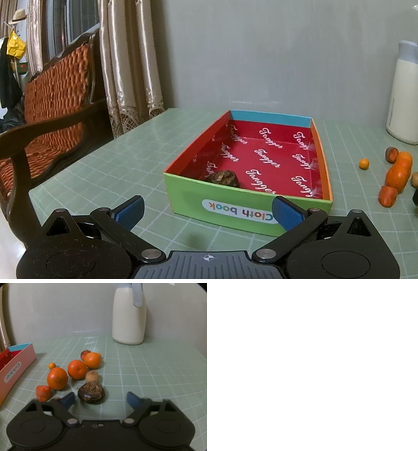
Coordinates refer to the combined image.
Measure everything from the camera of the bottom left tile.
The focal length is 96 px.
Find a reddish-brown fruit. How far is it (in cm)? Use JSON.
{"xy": [84, 353], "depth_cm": 23.5}
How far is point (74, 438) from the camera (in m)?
0.041
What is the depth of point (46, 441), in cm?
3.3
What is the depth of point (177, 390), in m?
0.158
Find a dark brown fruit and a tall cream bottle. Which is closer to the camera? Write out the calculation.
Dark brown fruit: pixel (91, 394), depth: about 14.0 cm
Tall cream bottle: pixel (129, 315), depth: about 26.8 cm
Depths: 14.0 < 26.8
Closer to the camera: dark brown fruit
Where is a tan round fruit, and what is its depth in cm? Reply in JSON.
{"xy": [92, 376], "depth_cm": 17.1}
